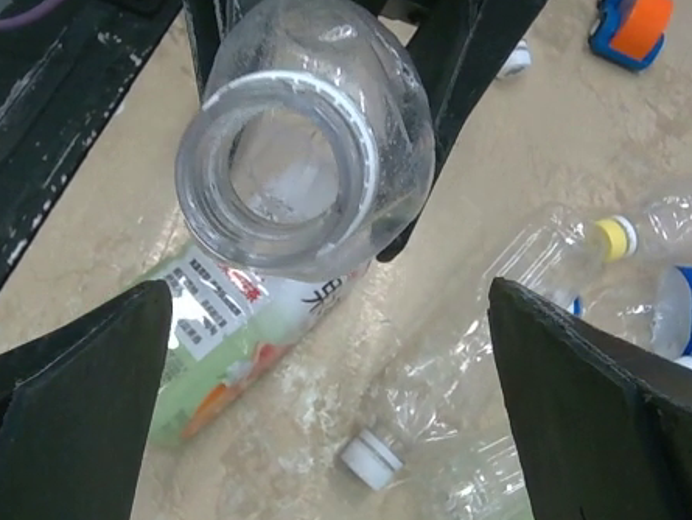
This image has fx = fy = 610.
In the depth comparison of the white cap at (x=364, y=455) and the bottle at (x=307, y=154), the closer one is the bottle.
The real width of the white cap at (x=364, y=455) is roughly 31 millimetres.
